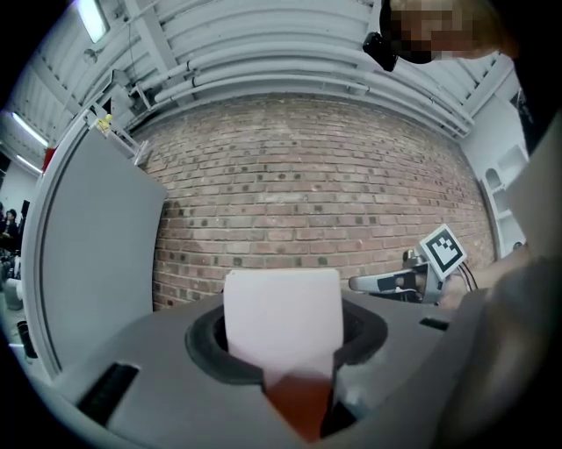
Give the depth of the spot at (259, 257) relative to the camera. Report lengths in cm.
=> Roughly 54.7cm
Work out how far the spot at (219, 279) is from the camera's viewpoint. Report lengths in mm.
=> Roughly 522mm
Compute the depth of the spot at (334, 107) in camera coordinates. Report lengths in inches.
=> Roughly 32.6in
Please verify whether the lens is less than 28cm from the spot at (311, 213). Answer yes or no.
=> No
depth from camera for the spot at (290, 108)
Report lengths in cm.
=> Roughly 81.4cm
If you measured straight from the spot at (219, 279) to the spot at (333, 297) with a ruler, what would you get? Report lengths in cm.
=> Roughly 57.7cm
